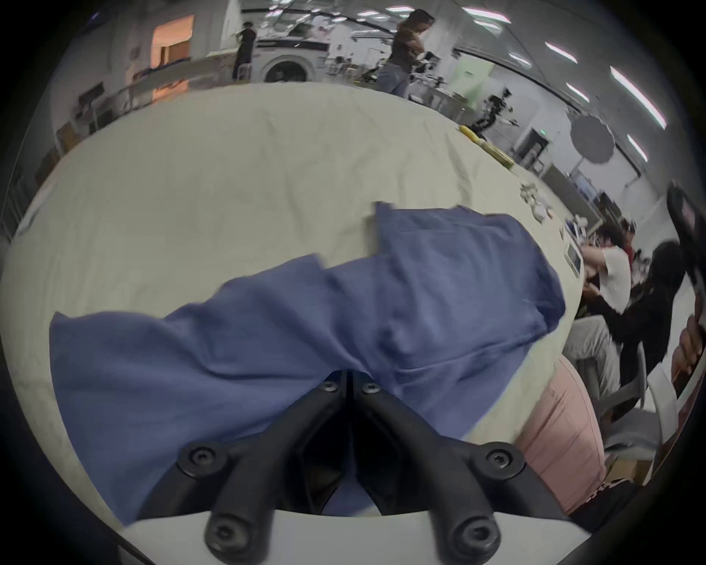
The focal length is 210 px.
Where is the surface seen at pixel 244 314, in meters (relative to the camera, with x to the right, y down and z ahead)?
(-0.068, 0.020, 0.119)

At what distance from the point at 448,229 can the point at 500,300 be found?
9.7 cm

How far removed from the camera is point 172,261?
11.9 cm

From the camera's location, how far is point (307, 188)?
0.633 feet

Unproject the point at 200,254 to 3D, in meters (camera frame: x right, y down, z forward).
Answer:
(-0.116, -0.022, 0.129)

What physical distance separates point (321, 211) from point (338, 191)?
0.04 metres

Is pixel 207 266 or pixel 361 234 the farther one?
pixel 361 234

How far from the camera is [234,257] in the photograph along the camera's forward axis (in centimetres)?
13.7

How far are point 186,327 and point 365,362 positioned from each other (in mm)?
113

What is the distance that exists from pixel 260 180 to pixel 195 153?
127mm

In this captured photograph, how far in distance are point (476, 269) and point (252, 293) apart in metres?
0.21

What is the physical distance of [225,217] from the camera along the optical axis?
151mm

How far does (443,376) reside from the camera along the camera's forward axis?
0.10 metres

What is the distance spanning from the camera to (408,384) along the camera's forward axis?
96mm

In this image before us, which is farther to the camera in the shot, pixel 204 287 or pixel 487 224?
pixel 487 224

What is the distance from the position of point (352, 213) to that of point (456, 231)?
0.383ft

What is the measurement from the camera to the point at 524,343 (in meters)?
0.17

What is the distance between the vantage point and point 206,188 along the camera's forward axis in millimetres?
161

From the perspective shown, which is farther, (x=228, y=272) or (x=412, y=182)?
(x=412, y=182)

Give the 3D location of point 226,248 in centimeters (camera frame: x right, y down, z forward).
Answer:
(-9.7, -2.6, 13.8)

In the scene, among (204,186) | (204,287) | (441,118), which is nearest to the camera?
(204,287)

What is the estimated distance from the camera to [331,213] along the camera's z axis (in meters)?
0.18

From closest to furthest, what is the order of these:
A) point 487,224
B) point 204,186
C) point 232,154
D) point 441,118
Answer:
point 204,186 < point 232,154 < point 487,224 < point 441,118
